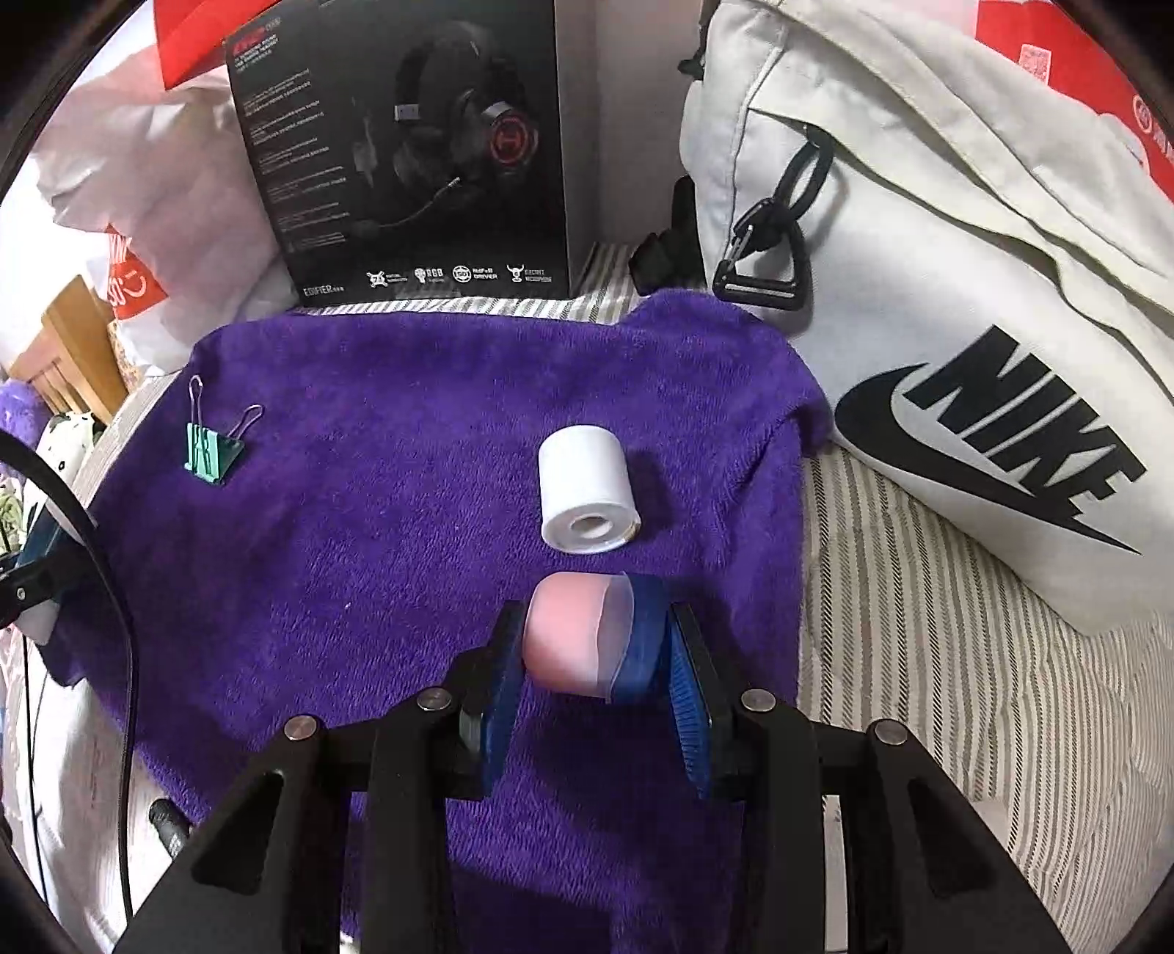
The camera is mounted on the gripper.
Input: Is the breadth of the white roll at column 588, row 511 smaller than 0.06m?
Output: yes
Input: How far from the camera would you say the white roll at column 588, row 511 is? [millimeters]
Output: 128mm
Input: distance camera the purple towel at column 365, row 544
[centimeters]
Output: 14.9cm
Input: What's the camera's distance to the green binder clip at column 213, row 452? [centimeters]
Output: 16.3cm
